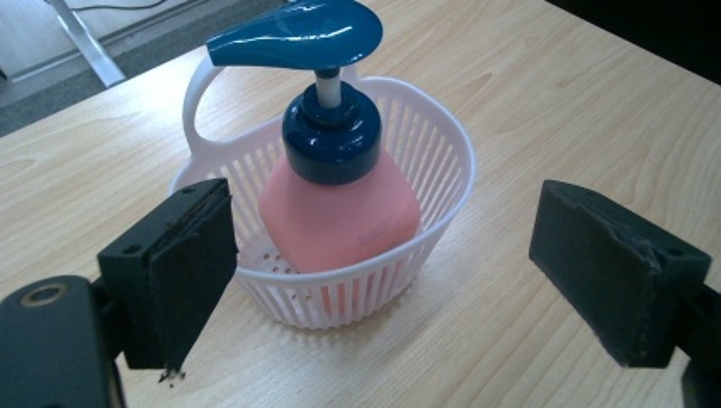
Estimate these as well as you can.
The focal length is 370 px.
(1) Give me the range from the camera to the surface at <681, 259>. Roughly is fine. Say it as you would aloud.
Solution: six centimetres
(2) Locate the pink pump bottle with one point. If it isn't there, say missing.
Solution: <340, 211>
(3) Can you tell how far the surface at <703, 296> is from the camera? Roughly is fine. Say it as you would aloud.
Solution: seven centimetres
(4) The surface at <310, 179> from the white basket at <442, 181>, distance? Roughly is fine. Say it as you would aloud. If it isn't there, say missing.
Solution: nine centimetres
